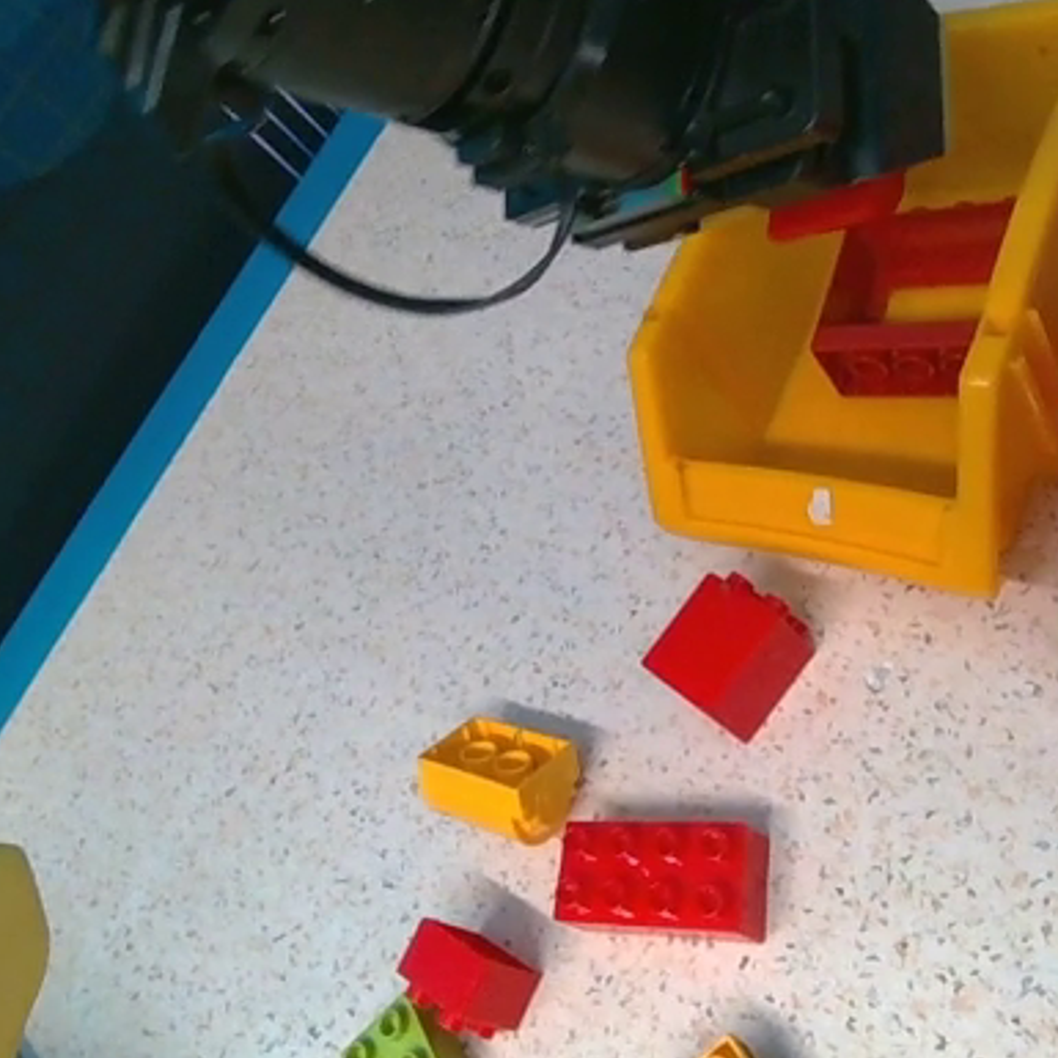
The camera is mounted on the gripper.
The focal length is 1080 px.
### Considering the gripper fingers open to 5.7 centimetres, is the red cube at x=729, y=655 too wide to fit between them?
A: Yes
B: No
B

### what sideways direction should the red cube at x=729, y=655 move in to be centred in the image horizontally?
A: right
B: left
B

### Relative to where the bin at x=798, y=490 is in the frame, is the red cube at x=729, y=655 up or down?
A: down
B: up
A

